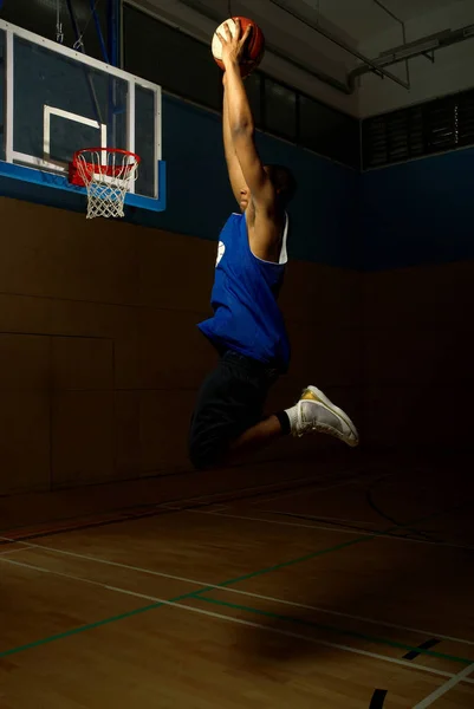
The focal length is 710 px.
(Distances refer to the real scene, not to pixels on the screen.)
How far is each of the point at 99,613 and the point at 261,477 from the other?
14.8ft

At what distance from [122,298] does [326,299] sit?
3.48 metres

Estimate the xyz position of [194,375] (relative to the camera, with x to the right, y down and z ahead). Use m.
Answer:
(-0.49, 0.24, 8.10)

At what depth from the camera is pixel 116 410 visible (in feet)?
24.0

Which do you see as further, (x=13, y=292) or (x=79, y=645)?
(x=13, y=292)

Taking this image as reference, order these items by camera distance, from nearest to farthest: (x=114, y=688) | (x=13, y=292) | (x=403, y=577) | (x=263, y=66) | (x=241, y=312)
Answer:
(x=114, y=688) < (x=241, y=312) < (x=403, y=577) < (x=13, y=292) < (x=263, y=66)

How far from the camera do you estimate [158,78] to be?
304 inches

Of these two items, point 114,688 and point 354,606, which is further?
point 354,606

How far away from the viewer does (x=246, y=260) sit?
3.02 metres

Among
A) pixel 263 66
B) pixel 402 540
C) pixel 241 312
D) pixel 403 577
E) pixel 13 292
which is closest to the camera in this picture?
pixel 241 312

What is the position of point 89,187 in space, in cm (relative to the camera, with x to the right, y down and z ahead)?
(-108, -123, 518)

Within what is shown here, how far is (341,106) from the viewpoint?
1022cm

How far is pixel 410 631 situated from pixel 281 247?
176cm

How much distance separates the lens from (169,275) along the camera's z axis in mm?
7883

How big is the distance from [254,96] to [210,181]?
142cm

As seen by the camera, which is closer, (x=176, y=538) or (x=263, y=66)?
(x=176, y=538)

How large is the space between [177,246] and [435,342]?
3.96 meters

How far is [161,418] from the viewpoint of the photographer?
305 inches

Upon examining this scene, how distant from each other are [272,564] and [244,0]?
7072 mm

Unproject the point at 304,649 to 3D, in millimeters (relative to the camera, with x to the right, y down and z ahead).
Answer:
(274, 1200, 2875)

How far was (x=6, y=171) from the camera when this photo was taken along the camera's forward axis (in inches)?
185

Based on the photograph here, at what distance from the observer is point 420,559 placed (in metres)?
4.28

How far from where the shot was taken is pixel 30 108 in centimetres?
496
